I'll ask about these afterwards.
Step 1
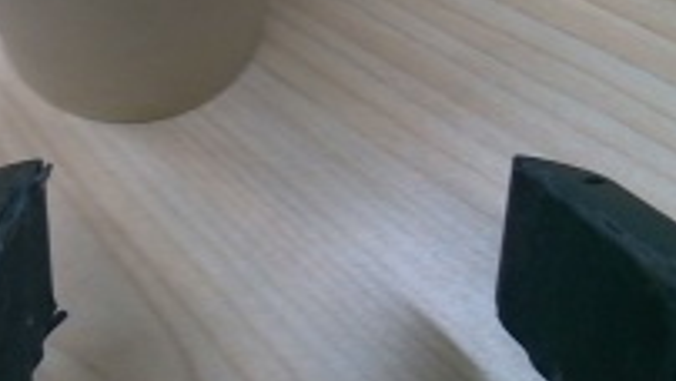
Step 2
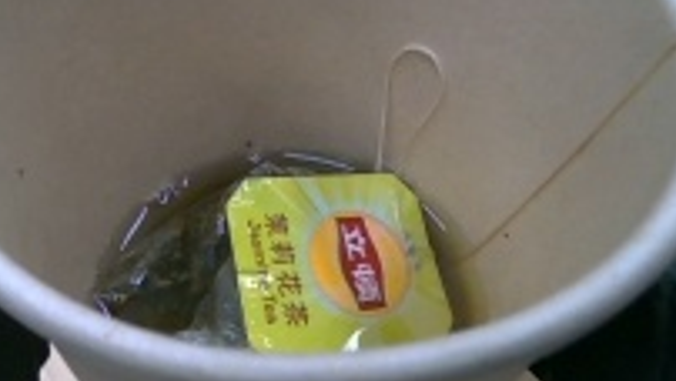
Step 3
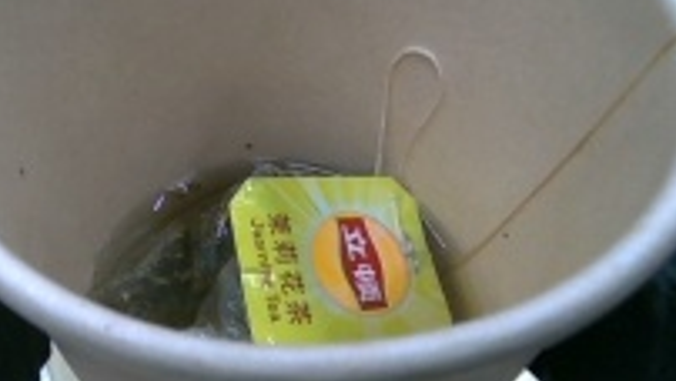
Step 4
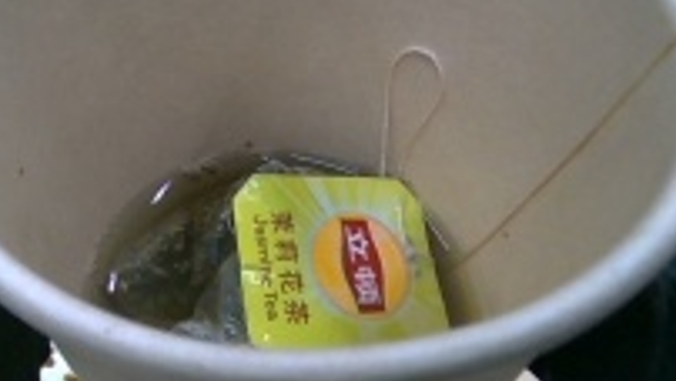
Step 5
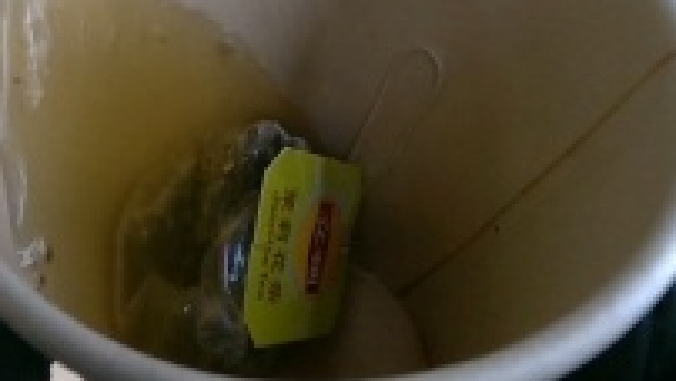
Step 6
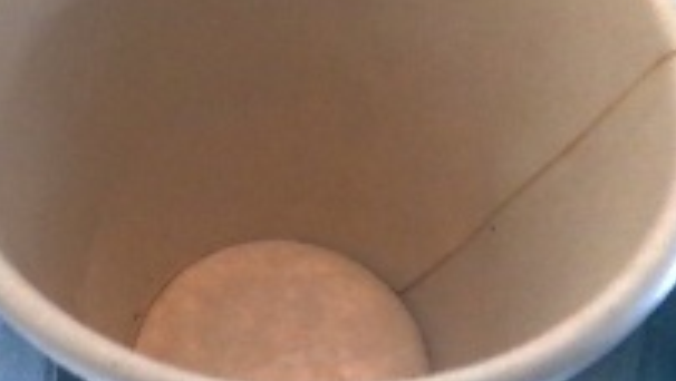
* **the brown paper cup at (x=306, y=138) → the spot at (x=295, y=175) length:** 1.1 cm
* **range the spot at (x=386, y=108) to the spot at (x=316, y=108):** 1.5 cm
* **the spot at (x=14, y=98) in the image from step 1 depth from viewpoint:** 13.0 cm
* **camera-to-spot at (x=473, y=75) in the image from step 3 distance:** 10.5 cm
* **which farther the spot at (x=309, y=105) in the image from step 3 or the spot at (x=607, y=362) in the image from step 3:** the spot at (x=309, y=105) in the image from step 3
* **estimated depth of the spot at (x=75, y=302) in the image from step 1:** 11.3 cm
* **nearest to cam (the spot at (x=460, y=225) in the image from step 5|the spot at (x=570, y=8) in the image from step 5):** the spot at (x=570, y=8) in the image from step 5
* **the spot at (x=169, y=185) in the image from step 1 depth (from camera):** 12.6 cm
